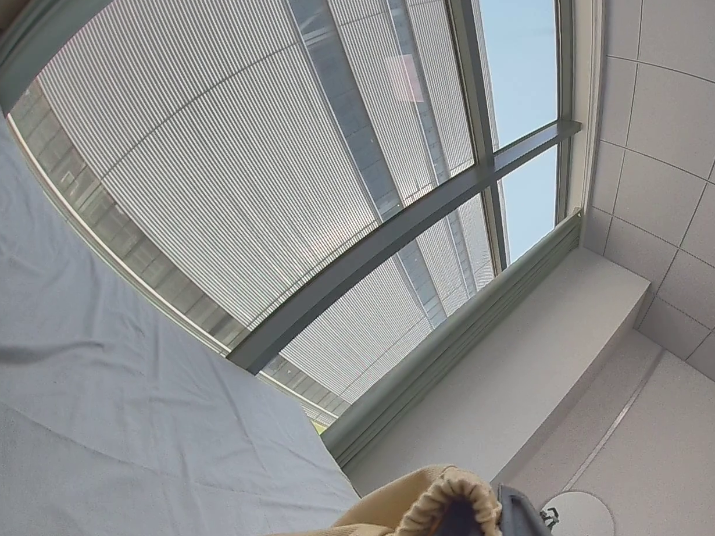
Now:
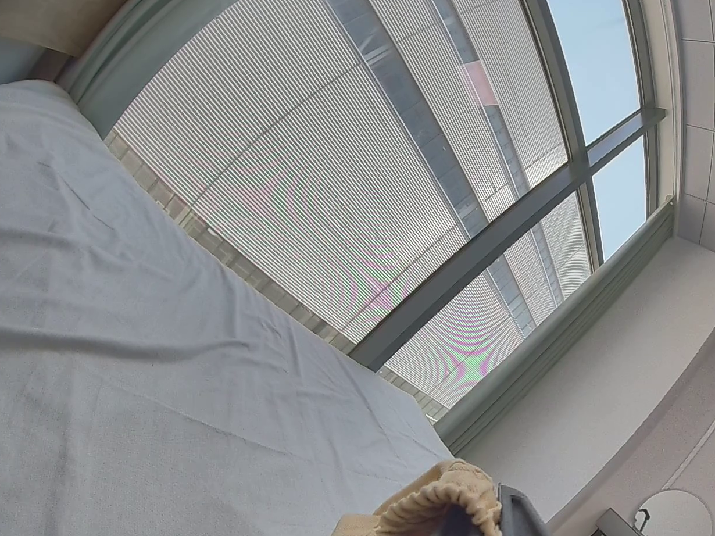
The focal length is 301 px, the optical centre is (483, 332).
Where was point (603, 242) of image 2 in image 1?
[506, 247]
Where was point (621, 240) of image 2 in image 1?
[526, 246]
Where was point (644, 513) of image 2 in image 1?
[553, 513]
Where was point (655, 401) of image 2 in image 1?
[552, 406]
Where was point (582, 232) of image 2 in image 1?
[486, 235]
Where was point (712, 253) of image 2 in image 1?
[615, 265]
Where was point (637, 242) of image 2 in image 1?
[542, 249]
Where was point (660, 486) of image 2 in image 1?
[561, 488]
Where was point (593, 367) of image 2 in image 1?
[491, 372]
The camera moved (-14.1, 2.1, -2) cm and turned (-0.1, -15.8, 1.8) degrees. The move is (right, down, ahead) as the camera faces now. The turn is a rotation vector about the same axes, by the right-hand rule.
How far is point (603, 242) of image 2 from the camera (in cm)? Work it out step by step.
Same point in image 1: (506, 247)
Lens distortion: too large to triangulate
Depth by eye ≈ 222.3 cm
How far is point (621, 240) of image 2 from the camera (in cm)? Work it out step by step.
Same point in image 1: (526, 246)
Lens distortion: too large to triangulate
Depth by eye ≈ 238.4 cm
